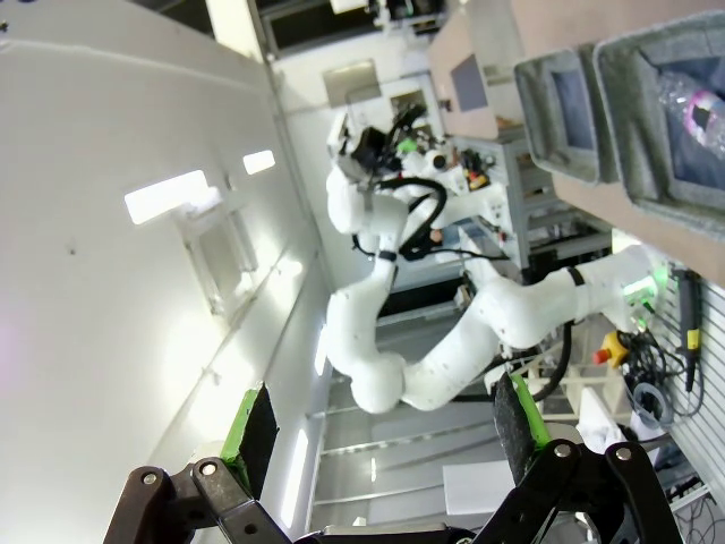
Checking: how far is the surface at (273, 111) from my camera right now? 560 cm
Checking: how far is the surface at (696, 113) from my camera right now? 30 cm
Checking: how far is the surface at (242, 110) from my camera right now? 434 cm
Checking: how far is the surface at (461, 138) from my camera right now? 237 cm
